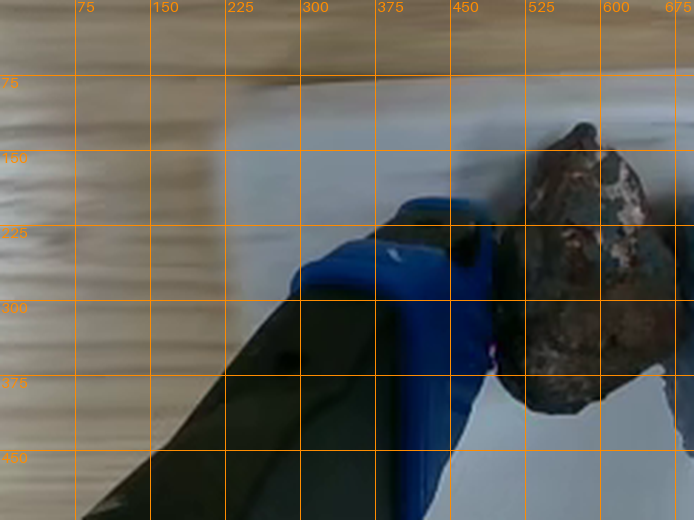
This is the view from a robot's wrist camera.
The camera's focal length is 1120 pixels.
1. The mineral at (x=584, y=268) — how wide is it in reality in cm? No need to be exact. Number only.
2
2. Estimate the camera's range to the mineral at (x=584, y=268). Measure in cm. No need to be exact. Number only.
12
